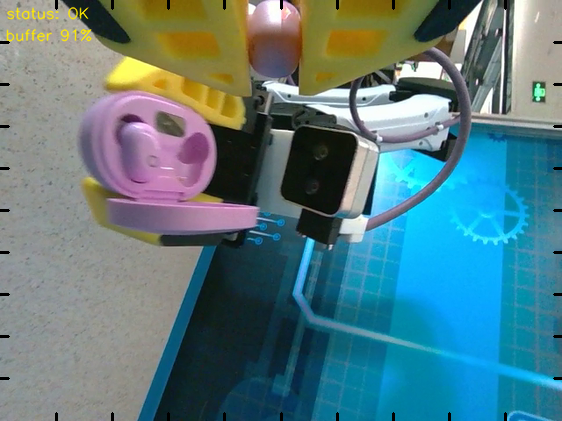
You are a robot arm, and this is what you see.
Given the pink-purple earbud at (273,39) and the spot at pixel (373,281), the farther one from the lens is the spot at pixel (373,281).
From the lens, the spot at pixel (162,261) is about 61.2 centimetres away.
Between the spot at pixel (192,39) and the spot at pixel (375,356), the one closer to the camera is the spot at pixel (192,39).
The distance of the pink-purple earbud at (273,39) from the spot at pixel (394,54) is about 2.7 centimetres.
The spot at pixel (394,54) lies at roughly 6.8 centimetres from the camera.
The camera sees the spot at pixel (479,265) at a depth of 68.7 centimetres.
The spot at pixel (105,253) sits 47.9 centimetres from the camera.
